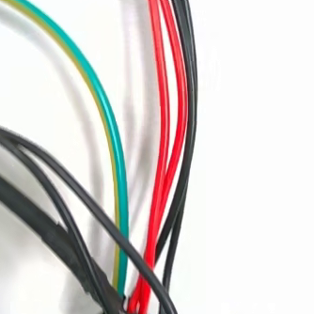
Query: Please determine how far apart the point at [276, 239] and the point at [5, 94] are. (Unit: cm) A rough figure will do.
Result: 9 cm
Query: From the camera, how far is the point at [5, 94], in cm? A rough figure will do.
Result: 10 cm
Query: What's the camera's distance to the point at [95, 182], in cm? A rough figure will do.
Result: 10 cm
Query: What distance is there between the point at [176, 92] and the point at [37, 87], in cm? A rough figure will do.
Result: 4 cm
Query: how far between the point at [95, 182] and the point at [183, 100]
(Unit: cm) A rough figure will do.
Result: 3 cm
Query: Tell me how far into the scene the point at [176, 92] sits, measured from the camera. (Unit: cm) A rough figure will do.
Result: 10 cm
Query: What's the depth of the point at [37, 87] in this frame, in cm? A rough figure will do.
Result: 10 cm
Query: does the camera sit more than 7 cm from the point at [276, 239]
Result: Yes
